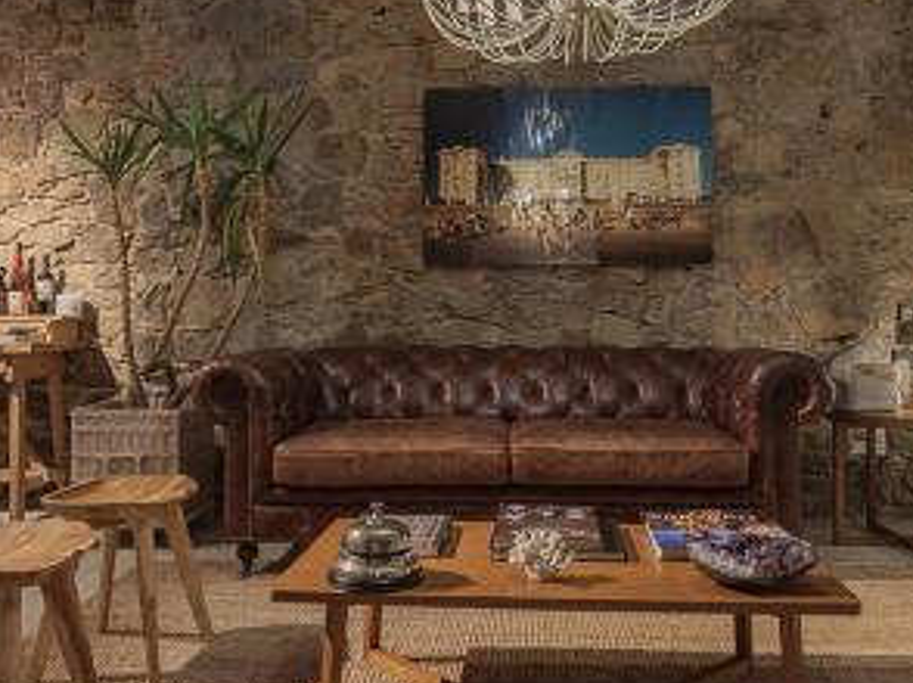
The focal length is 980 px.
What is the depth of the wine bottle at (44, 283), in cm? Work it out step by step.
Edge pixels: (44, 254), (47, 312)
Actual span ≈ 28.8 cm
Span in pixels = sqrt((47 - 44)^2 + (312 - 254)^2) = 58 px
Distance from the camera = focal length * actual span / span in pixels = 980 * 28.8 / 58 = 486.6 cm
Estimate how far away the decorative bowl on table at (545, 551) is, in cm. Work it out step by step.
Edge pixels: (508, 554), (574, 554)
Actual span ≈ 14.7 cm
Span in pixels = 574 - 508 = 66 px
Distance from the camera = focal length * actual span / span in pixels = 980 * 14.7 / 66 = 218.3 cm
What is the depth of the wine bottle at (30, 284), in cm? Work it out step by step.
Edge pixels: (28, 256), (32, 313)
Actual span ≈ 28.8 cm
Span in pixels = sqrt((32 - 28)^2 + (313 - 256)^2) = 57 px
Distance from the camera = focal length * actual span / span in pixels = 980 * 28.8 / 57 = 495.2 cm
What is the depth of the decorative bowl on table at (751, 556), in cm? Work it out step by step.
Edge pixels: (688, 558), (814, 551)
Actual span ≈ 26.6 cm
Span in pixels = sqrt((814 - 688)^2 + (558 - 551)^2) = 126 px
Distance from the camera = focal length * actual span / span in pixels = 980 * 26.6 / 126 = 206.9 cm
